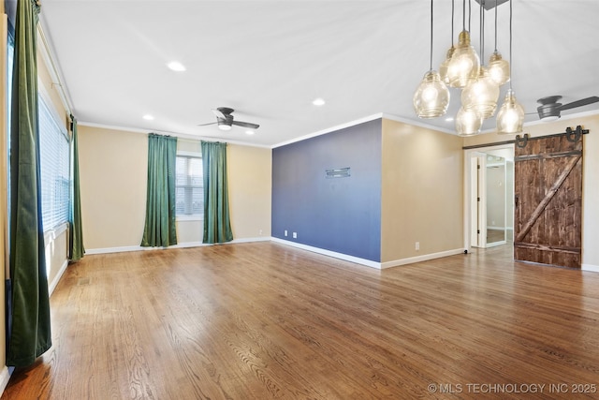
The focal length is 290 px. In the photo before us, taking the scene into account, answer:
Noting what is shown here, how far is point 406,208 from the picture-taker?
205 inches

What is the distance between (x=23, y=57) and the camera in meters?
1.81

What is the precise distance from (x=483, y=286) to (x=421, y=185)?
2.12m

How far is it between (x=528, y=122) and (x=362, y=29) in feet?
15.1

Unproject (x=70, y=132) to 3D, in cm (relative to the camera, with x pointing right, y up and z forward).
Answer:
(-387, 114, 495)

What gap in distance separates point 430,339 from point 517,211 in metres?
4.55

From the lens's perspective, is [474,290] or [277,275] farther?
[277,275]

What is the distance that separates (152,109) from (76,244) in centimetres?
267

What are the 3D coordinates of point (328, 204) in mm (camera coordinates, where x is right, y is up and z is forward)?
(583, -96, 5977)

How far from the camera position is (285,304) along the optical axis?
10.5 ft

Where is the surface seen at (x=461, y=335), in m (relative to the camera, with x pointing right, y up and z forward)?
(1.38, -1.15, 2.49)

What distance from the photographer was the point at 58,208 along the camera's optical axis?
4184 millimetres

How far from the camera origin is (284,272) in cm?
461

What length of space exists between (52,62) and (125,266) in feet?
10.3

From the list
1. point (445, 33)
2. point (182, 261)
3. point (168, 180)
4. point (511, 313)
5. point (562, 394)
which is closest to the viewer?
point (562, 394)

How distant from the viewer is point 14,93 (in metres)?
1.79

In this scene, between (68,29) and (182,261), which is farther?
(182,261)

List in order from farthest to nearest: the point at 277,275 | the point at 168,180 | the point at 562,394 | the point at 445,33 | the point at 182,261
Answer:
the point at 168,180, the point at 182,261, the point at 277,275, the point at 445,33, the point at 562,394

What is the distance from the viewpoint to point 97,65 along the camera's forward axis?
10.4ft

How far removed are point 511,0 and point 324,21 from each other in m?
1.34

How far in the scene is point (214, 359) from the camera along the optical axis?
2.12 metres

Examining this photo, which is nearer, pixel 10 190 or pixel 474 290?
pixel 10 190

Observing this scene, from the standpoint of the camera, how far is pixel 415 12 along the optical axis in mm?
2230
